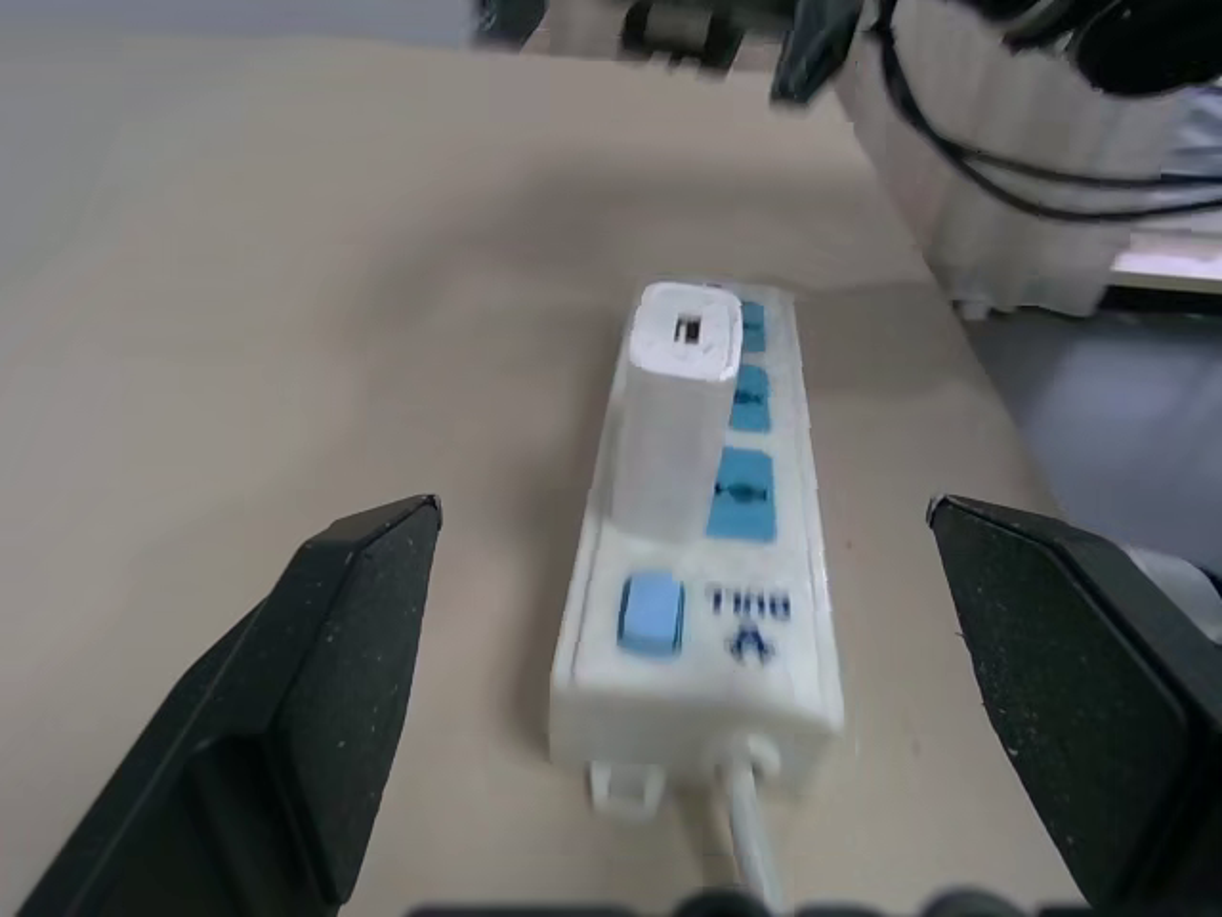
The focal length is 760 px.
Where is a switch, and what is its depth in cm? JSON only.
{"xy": [650, 610], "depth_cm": 15.3}
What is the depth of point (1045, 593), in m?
0.078
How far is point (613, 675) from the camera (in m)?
0.145
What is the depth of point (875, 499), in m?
0.225
